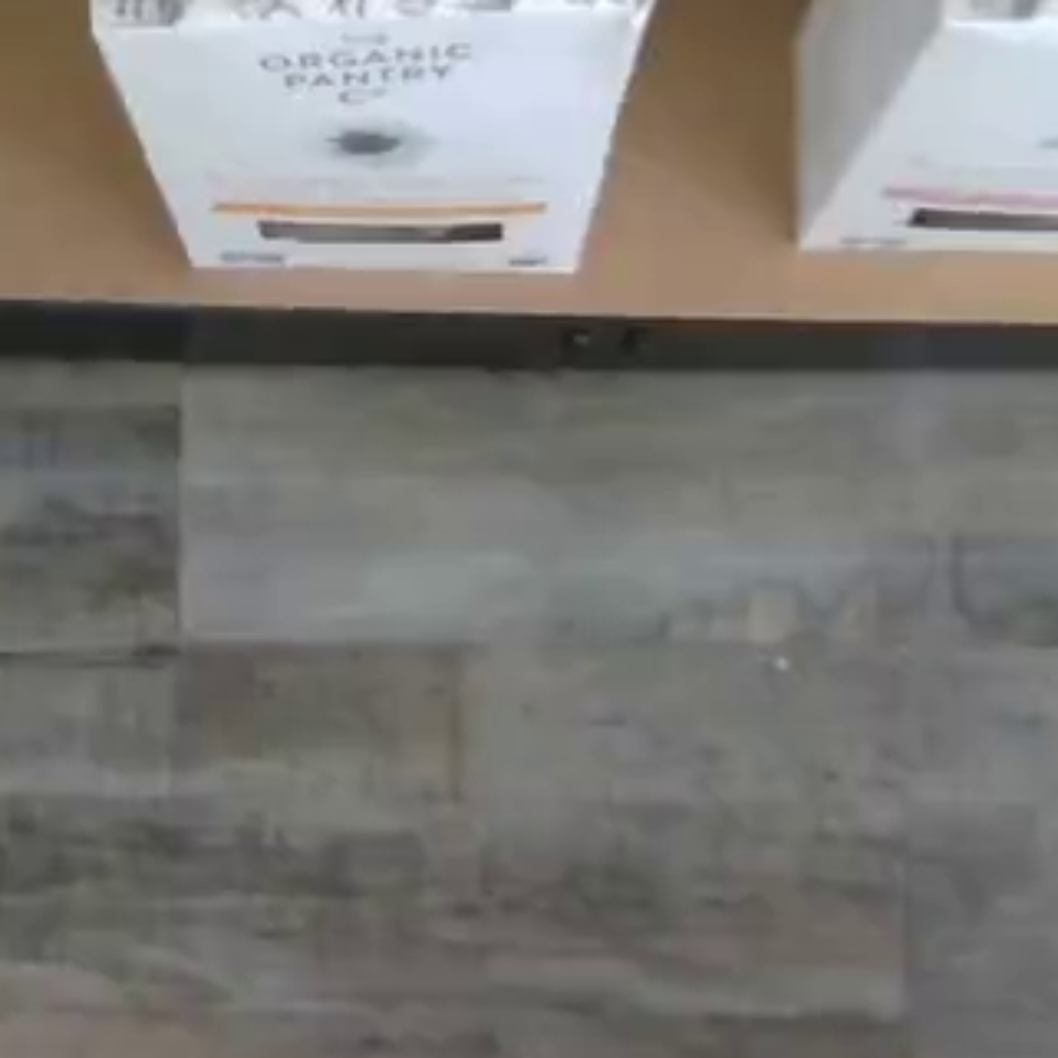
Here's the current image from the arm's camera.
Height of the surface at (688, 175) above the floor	0.072 m
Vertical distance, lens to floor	0.674 m
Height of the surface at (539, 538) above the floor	0.000 m
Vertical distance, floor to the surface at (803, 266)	0.071 m
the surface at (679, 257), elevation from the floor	0.071 m
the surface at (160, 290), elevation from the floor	0.073 m
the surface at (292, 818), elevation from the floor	0.000 m
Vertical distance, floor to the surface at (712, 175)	0.072 m
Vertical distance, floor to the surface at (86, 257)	0.074 m
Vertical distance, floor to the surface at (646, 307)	0.069 m
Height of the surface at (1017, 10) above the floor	0.250 m
